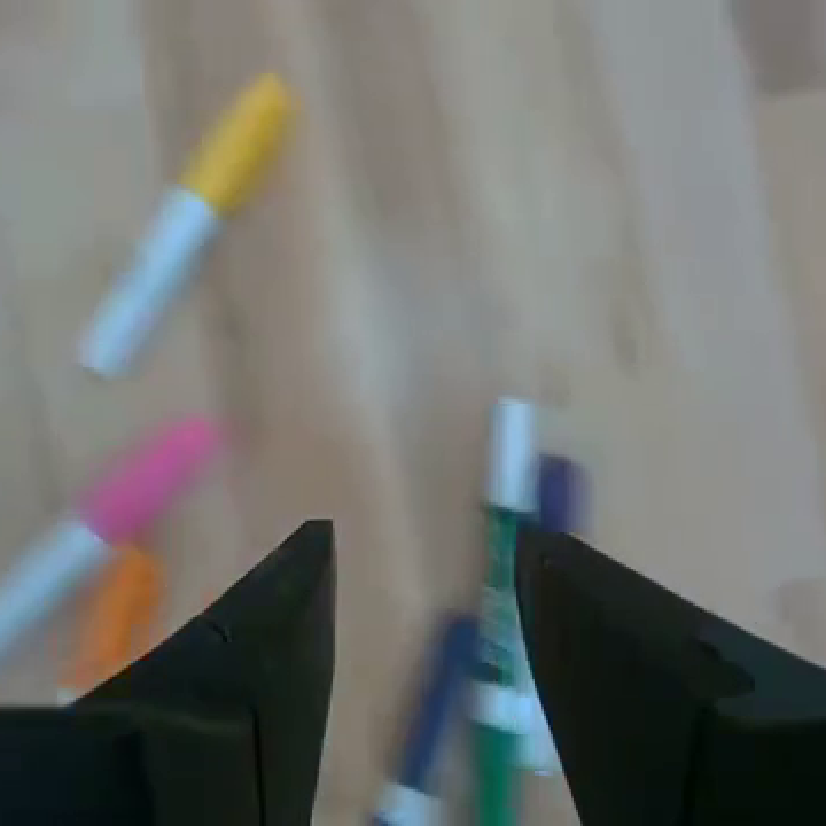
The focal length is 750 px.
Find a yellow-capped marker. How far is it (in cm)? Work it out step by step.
Position in the image: (237, 150)
Edges: (90, 366), (283, 83)
Apparent size = √((283 − 90)² + (366 − 83)²) = 343 px
Actual size ≈ 8.9 cm
Distance from the camera = focal length × actual size / apparent size = 750 × 8.9 / 343 = 19.5 cm
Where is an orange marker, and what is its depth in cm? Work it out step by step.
Position in the image: (129, 588)
Edges: (85, 620), (142, 640)
Apparent size = √((142 − 85)² + (640 − 620)²) = 60 px
Actual size ≈ 1.5 cm
Distance from the camera = focal length × actual size / apparent size = 750 × 1.5 / 60 = 18.8 cm
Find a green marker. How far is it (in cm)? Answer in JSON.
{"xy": [512, 439], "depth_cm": 20.9}
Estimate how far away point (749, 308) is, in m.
0.228
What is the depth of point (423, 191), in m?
0.209
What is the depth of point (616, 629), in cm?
7.2
